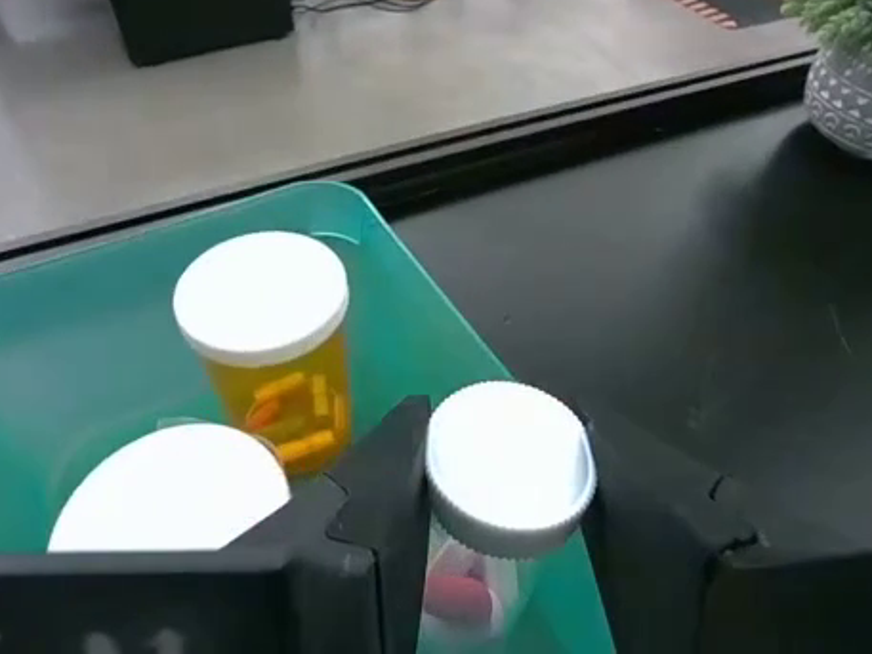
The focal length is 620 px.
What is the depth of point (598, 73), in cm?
209.9
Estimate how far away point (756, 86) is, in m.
0.371
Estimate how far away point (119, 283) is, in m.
0.183
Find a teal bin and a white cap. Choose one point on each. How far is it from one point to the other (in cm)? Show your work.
Teal bin: pixel (46, 367), depth ≈ 18.5 cm
White cap: pixel (262, 288), depth ≈ 16.2 cm
Difference across the image ≈ 7.6 cm
Depth difference = 18.5 - 16.2 = 2.3 cm
Total distance = √(difference across the image² + depth difference²) = √(7.6² + 2.3²) = 7.9 cm
